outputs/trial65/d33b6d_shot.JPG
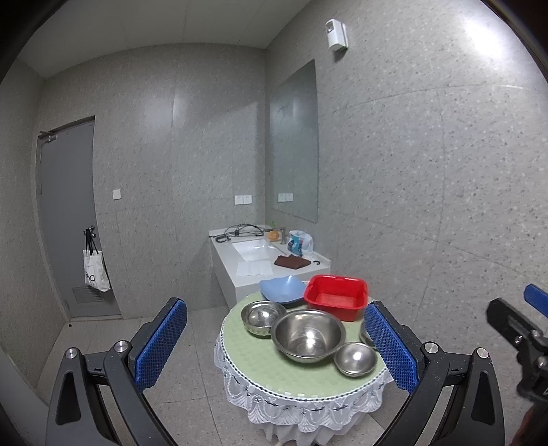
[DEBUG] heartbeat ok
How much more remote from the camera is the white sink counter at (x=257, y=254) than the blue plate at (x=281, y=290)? 63.5 centimeters
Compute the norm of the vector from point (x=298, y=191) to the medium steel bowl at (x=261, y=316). 98.1 centimeters
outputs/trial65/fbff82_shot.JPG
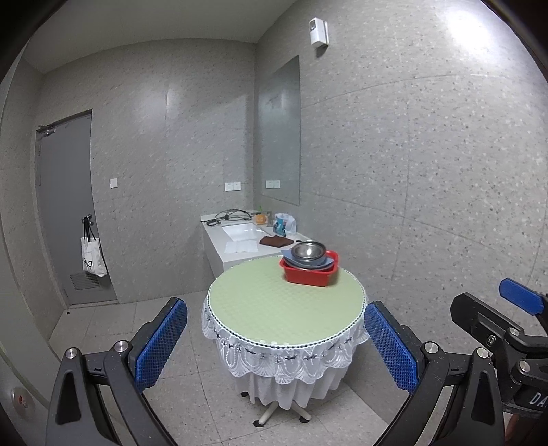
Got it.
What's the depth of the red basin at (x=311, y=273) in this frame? 83.6 centimeters
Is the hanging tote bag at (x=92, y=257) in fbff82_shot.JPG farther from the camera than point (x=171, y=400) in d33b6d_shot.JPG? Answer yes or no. yes
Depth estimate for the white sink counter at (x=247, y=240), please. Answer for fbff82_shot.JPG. 151.2 centimeters
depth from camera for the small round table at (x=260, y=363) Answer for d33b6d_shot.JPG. 43.7 centimeters
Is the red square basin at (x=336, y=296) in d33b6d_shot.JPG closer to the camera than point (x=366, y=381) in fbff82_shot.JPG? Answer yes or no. yes
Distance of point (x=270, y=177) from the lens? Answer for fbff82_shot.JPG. 181.2 centimeters
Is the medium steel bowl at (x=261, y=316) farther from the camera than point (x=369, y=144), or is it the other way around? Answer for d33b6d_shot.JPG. point (x=369, y=144)
